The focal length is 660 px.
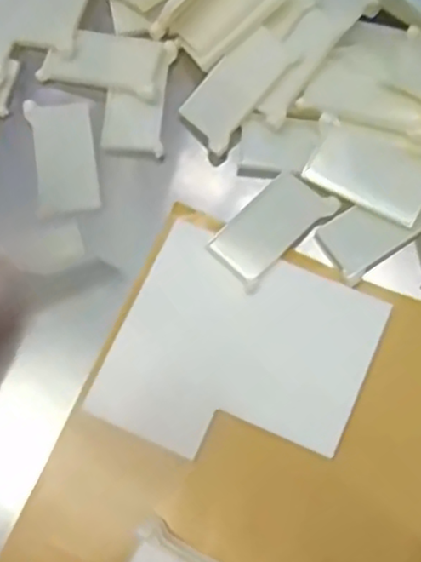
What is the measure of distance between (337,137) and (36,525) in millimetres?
274

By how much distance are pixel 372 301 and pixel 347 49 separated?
0.156 m

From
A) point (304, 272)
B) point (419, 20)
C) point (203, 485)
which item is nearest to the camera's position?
point (203, 485)

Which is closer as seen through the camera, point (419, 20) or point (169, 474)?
point (169, 474)

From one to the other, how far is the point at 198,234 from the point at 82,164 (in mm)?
82

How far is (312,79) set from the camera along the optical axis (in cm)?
41.1

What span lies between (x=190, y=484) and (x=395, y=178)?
20.9 centimetres

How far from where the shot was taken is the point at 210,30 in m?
0.419

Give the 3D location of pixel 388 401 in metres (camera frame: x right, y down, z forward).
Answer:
(0.097, 0.066, 0.361)

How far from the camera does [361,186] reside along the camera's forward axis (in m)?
0.396

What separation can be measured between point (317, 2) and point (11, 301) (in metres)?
0.256

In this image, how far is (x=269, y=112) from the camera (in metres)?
0.412

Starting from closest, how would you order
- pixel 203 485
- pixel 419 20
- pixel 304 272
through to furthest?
pixel 203 485 < pixel 304 272 < pixel 419 20

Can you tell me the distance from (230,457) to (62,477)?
0.297 feet

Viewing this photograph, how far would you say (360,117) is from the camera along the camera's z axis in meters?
0.407

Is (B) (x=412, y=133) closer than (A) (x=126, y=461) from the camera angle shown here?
No

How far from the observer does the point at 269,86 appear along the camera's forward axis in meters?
0.414

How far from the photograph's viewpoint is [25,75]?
1.413ft

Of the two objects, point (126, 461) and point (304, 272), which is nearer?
point (126, 461)

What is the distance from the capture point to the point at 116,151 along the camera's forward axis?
41.0 cm

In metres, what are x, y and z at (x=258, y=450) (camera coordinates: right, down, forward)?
(0.026, 0.090, 0.346)

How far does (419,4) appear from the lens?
0.418 m

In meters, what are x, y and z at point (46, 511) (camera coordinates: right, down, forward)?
(-0.087, 0.121, 0.336)
